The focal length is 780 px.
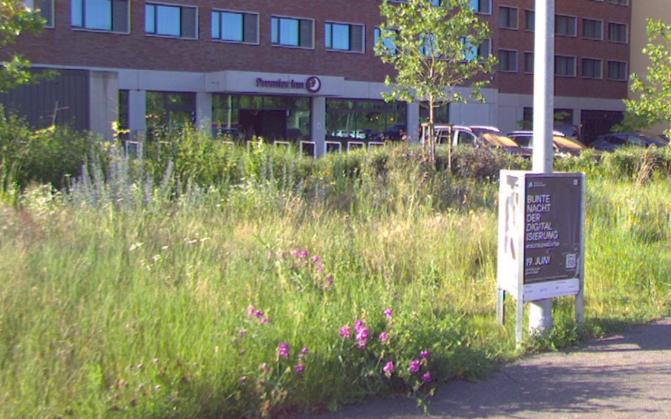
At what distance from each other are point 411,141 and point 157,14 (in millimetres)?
22516

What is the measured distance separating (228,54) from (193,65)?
195cm

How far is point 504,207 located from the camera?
6084 millimetres

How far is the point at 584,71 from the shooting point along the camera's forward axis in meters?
59.2

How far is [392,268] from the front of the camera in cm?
826

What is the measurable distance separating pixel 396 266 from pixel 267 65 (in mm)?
32959

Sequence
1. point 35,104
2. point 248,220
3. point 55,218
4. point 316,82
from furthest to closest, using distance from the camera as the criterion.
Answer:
point 316,82, point 35,104, point 55,218, point 248,220

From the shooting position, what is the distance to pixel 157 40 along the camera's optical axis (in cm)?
3697

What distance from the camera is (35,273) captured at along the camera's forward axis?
18.3ft

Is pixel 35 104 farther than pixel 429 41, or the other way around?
pixel 35 104

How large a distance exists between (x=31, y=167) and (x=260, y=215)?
4266 mm

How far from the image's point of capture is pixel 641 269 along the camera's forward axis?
7467 millimetres

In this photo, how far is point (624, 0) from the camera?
200 ft

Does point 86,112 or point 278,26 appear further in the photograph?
point 278,26

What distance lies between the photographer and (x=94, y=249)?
20.8 ft

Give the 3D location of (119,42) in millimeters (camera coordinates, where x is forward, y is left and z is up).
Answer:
(36097, 9695, 7308)

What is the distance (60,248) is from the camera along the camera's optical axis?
651cm

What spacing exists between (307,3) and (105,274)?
3631 centimetres

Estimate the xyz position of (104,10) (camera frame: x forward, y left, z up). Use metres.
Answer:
(35.88, 10.36, 8.68)

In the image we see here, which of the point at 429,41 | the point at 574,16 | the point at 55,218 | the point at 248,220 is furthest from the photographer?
the point at 574,16

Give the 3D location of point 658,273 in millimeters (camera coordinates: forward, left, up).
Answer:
(6781, -2882, -551)

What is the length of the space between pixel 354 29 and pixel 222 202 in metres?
34.4

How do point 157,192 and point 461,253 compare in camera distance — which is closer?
point 461,253
